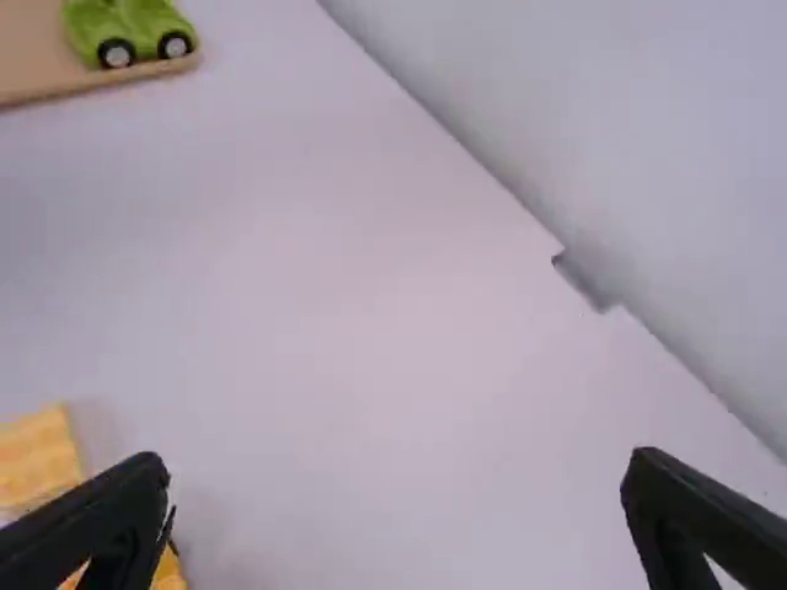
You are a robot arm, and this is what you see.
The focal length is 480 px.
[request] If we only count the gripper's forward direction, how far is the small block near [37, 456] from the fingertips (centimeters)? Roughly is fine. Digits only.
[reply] 10
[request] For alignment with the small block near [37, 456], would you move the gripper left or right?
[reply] left
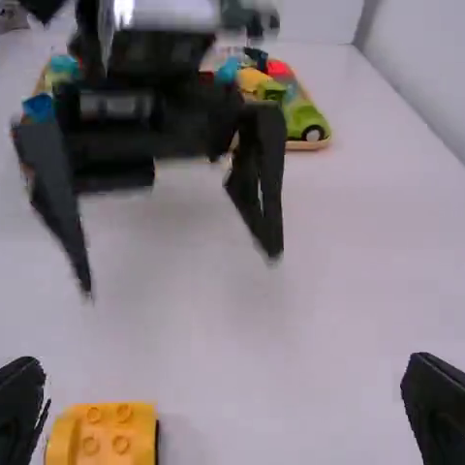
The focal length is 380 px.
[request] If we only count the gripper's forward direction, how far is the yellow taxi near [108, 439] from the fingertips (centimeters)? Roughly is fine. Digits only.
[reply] 7
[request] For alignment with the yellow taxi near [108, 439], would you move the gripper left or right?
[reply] left
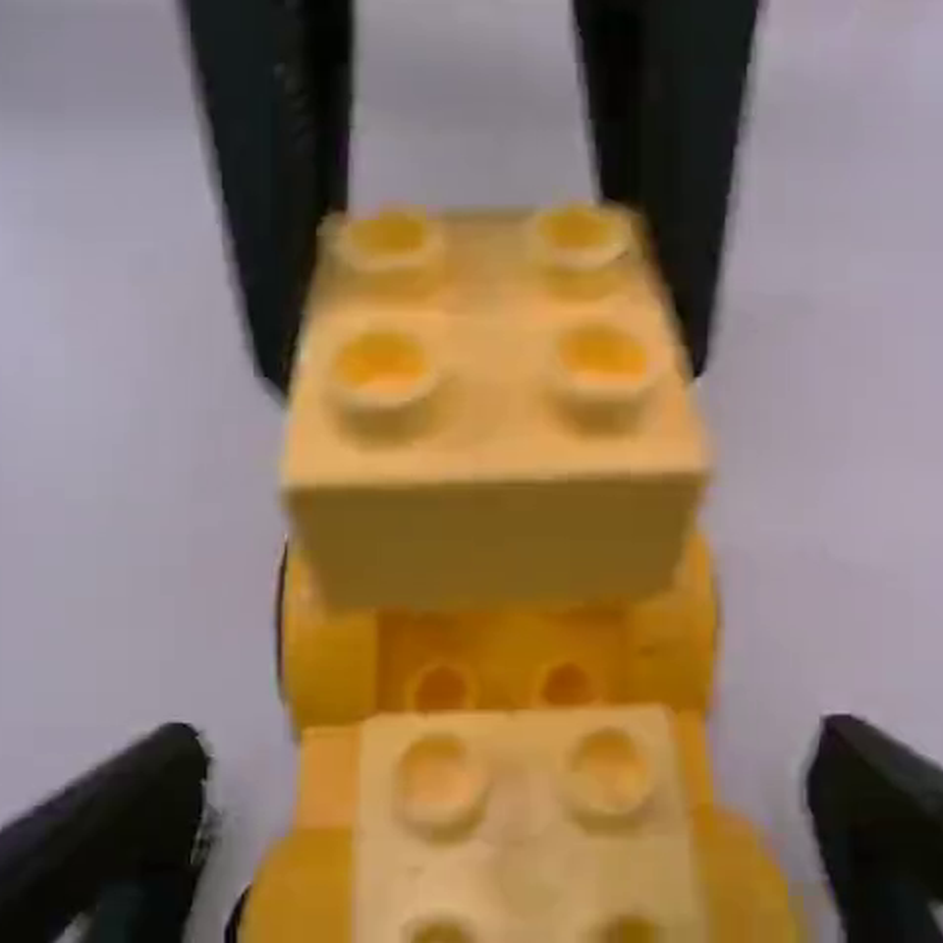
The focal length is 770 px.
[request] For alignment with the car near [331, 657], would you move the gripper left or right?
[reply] left
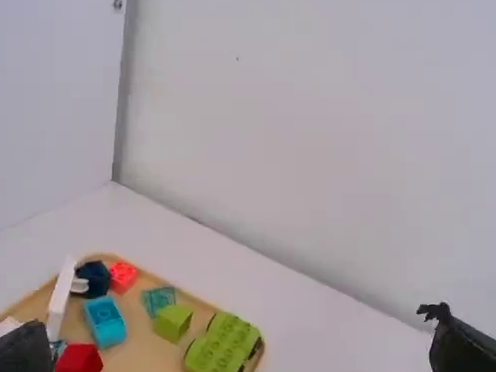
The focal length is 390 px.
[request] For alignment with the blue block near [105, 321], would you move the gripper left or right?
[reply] left
